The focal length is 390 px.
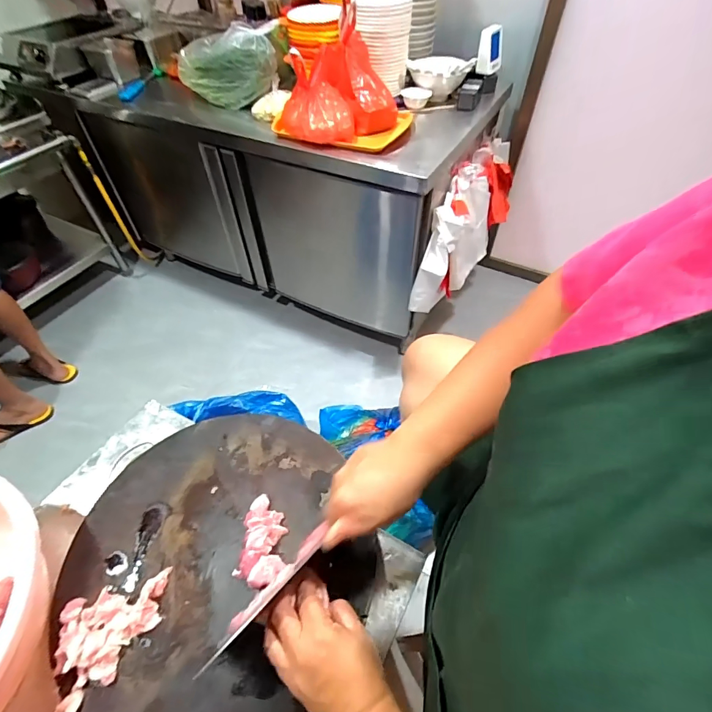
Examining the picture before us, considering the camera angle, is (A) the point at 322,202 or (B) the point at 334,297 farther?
(B) the point at 334,297

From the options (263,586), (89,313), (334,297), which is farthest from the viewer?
(89,313)

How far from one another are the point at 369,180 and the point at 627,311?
937 millimetres

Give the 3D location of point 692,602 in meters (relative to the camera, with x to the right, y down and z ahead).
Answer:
(0.114, 0.083, 0.132)

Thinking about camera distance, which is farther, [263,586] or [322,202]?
[322,202]

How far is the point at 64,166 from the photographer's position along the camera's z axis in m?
1.52

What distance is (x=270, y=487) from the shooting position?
491 mm

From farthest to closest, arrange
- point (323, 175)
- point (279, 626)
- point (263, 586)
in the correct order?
point (323, 175) → point (263, 586) → point (279, 626)

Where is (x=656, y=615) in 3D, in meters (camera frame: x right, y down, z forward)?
(0.104, 0.090, 0.136)

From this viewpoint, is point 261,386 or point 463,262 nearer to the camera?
point 463,262

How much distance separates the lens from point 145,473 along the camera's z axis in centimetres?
50.9

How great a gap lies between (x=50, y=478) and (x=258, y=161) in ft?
4.40

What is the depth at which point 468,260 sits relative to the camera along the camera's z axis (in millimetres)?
1288

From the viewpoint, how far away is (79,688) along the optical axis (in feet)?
1.22

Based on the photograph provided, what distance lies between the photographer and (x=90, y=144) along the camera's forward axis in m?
1.51

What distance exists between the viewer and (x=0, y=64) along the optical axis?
4.612 feet

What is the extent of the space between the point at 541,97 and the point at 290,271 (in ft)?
4.16

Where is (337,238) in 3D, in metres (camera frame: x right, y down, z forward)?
(-0.061, -0.385, 1.283)

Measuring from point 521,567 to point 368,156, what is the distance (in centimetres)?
105.1

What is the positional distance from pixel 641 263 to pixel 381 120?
3.464 ft

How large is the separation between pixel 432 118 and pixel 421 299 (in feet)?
1.80

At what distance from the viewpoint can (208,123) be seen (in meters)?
1.31

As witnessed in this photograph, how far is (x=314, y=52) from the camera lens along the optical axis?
3.938 ft
